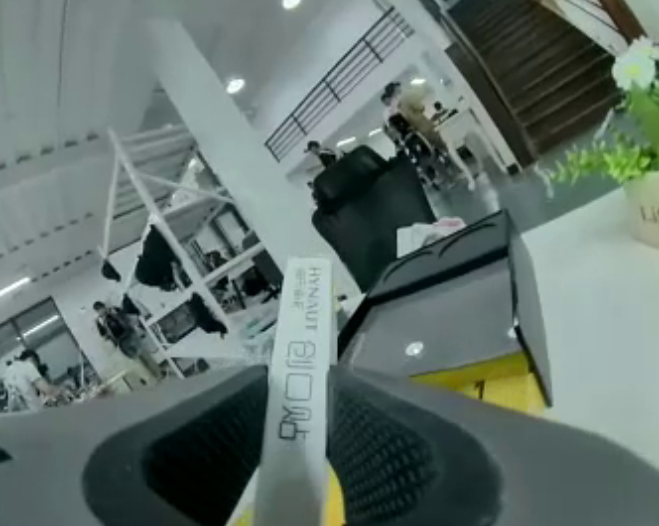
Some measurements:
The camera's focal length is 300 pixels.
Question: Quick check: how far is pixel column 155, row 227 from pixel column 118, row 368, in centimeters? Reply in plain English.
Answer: The actual distance between pixel column 155, row 227 and pixel column 118, row 368 is close to 499.1 cm.

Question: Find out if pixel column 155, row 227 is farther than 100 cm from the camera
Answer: Yes.

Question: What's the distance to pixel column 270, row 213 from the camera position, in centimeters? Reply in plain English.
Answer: Pixel column 270, row 213 appears at a camera distance of 160.4 cm.

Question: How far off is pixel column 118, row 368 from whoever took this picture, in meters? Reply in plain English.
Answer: The camera is separated from pixel column 118, row 368 by 4.739 m.

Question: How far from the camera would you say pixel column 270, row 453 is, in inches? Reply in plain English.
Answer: Measured from the camera, pixel column 270, row 453 is 3.7 in away.

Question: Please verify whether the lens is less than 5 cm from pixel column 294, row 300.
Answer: No.

